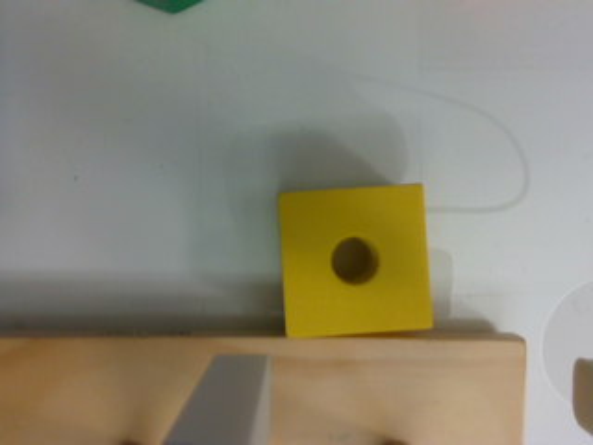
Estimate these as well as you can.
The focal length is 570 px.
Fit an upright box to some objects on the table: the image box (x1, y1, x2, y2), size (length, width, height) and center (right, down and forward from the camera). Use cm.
yellow square block: [278, 185, 432, 337]; [4.9, 4.9, 3.0]; [1.9, 1.3, 20.8] cm

